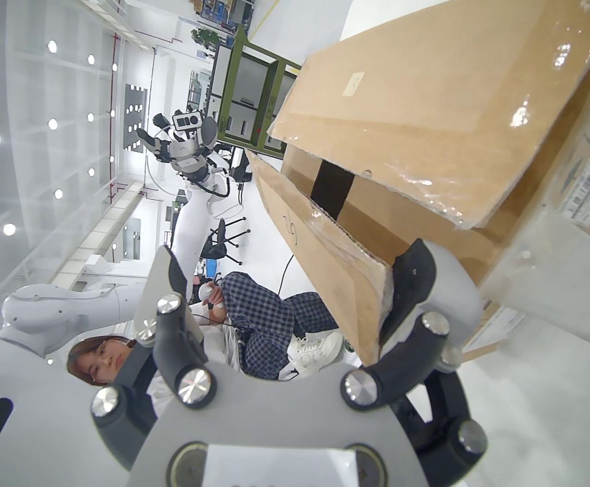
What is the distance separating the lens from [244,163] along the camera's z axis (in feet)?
10.92

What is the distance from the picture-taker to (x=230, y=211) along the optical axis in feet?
13.52

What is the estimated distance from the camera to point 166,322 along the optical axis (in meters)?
0.07

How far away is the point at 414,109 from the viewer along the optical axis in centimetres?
11.5

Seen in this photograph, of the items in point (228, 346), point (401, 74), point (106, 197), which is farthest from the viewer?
point (106, 197)

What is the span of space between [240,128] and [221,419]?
2049 millimetres

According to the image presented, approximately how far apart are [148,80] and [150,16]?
4.280 feet

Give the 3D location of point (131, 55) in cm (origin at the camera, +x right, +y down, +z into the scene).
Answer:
(-358.0, -412.3, 470.0)

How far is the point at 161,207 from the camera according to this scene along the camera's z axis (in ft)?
17.96

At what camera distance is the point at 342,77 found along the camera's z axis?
0.19 metres

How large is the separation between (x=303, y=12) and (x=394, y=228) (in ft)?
10.63

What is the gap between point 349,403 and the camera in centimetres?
5.3

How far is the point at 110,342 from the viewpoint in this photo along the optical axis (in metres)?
0.81

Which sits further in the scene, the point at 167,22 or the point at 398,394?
the point at 167,22

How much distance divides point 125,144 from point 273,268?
560.8cm

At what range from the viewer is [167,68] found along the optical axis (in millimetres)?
4829

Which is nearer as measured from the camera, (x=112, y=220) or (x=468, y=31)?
(x=468, y=31)

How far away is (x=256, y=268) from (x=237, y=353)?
1787 mm

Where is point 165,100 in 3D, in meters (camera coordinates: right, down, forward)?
(-2.892, -3.181, 5.058)

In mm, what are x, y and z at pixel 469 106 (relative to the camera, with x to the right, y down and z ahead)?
(80, -56, 90)

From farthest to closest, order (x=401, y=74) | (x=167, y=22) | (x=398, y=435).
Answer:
(x=167, y=22) > (x=401, y=74) > (x=398, y=435)

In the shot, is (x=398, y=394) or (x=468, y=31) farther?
(x=468, y=31)

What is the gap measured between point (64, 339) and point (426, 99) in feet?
2.28
